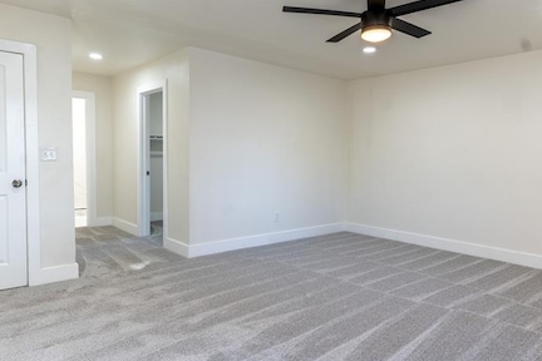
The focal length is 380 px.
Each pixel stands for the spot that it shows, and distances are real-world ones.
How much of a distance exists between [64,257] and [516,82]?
5.41 meters

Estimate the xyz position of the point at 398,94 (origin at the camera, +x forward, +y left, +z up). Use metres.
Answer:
(5.70, -1.94, 1.30)

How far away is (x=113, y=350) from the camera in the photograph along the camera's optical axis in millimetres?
2503

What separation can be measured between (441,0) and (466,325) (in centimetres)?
232

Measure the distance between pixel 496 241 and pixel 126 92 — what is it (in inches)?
230

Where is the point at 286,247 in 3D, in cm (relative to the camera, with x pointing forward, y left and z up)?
(528, -23, -92)

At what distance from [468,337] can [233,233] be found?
3145 mm

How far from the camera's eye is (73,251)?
3937 millimetres

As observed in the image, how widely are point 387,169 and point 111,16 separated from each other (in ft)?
13.9

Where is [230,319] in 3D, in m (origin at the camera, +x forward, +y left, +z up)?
(2.98, 0.31, -1.07)

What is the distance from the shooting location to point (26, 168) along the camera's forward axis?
365 cm

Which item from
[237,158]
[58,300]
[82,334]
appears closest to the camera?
[82,334]

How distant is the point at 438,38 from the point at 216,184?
308 cm

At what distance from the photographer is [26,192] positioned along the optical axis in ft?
12.0

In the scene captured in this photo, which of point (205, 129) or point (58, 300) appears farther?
point (205, 129)

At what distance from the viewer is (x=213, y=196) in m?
4.92

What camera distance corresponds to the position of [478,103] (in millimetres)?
4845

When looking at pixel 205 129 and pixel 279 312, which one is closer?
pixel 279 312

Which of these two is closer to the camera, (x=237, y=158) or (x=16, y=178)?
(x=16, y=178)

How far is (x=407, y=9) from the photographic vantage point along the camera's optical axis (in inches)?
99.9

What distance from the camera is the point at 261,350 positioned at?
2.50m

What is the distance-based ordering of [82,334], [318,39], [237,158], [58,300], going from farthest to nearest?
[237,158] → [318,39] → [58,300] → [82,334]

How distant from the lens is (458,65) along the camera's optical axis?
16.4ft
